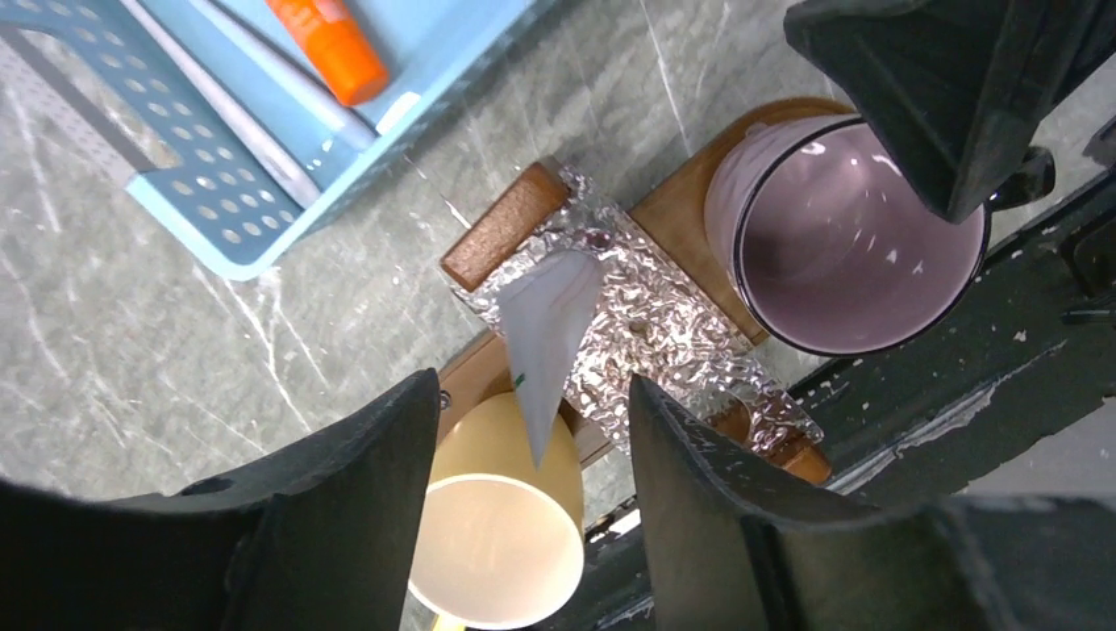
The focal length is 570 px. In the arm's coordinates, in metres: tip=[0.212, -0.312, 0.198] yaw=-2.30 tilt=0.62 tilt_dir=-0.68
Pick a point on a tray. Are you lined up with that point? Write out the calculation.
Tray: pixel (234, 217)
Where the gripper would land if lowered straight down: (533, 385)
Error right in the picture ≈ -0.156 m
Error up in the picture ≈ 0.030 m
Picture right, in the arm's axes = (cos(yaw), sin(yaw)) = (cos(-2.30), sin(-2.30)) = (-0.666, -0.746)
Picture up, in the arm's axes = (-sin(yaw), cos(yaw)) = (0.746, -0.666)
Move = error right × picture right + error up × picture up = -0.156 × (-0.666, -0.746) + 0.030 × (0.746, -0.666) = (0.126, 0.096) m
Goal = tip + move = (0.212, -0.312) + (0.126, 0.096) = (0.338, -0.216) m
Length of the move = √(0.126² + 0.096²) = 0.158 m
Lined up (within 0.02 m)? 0.158 ≥ 0.02, so no
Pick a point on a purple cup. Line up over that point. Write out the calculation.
Purple cup: pixel (850, 266)
Where the gripper would land if lowered straight down: (533, 385)
Error right in the picture ≈ 0.139 m
Error up in the picture ≈ 0.011 m
Picture right, in the arm's axes = (cos(yaw), sin(yaw)) = (cos(-2.30), sin(-2.30)) = (-0.666, -0.746)
Picture up, in the arm's axes = (-sin(yaw), cos(yaw)) = (0.746, -0.666)
Move = error right × picture right + error up × picture up = 0.139 × (-0.666, -0.746) + 0.011 × (0.746, -0.666) = (-0.084, -0.111) m
Goal = tip + move = (0.212, -0.312) + (-0.084, -0.111) = (0.128, -0.423) m
Length of the move = √((-0.084)² + (-0.111)²) = 0.139 m
Lined up already (within 0.02 m)? 0.139 ≥ 0.02, so no
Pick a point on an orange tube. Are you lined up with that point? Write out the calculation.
Orange tube: pixel (338, 29)
Where the gripper would land if lowered straight down: (533, 385)
Error right in the picture ≈ -0.106 m
Error up in the picture ≈ 0.117 m
Picture right, in the arm's axes = (cos(yaw), sin(yaw)) = (cos(-2.30), sin(-2.30)) = (-0.666, -0.746)
Picture up, in the arm's axes = (-sin(yaw), cos(yaw)) = (0.746, -0.666)
Move = error right × picture right + error up × picture up = -0.106 × (-0.666, -0.746) + 0.117 × (0.746, -0.666) = (0.158, 0.001) m
Goal = tip + move = (0.212, -0.312) + (0.158, 0.001) = (0.370, -0.311) m
Length of the move = √(0.158² + 0.001²) = 0.158 m
Lined up (within 0.02 m)? 0.158 ≥ 0.02, so no
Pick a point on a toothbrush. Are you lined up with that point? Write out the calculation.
Toothbrush: pixel (269, 151)
Where the gripper would land if lowered straight down: (533, 385)
Error right in the picture ≈ -0.159 m
Error up in the picture ≈ 0.061 m
Picture right, in the arm's axes = (cos(yaw), sin(yaw)) = (cos(-2.30), sin(-2.30)) = (-0.666, -0.746)
Picture up, in the arm's axes = (-sin(yaw), cos(yaw)) = (0.746, -0.666)
Move = error right × picture right + error up × picture up = -0.159 × (-0.666, -0.746) + 0.061 × (0.746, -0.666) = (0.151, 0.078) m
Goal = tip + move = (0.212, -0.312) + (0.151, 0.078) = (0.363, -0.234) m
Length of the move = √(0.151² + 0.078²) = 0.170 m
Lined up (within 0.02 m)? 0.170 ≥ 0.02, so no
